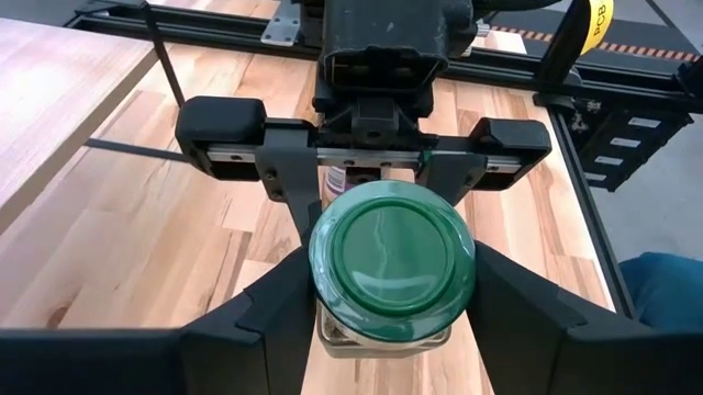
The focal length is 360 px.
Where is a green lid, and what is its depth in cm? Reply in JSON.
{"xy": [391, 243], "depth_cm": 9.2}
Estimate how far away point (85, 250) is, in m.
0.335
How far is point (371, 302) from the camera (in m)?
0.085
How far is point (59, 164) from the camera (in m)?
0.223
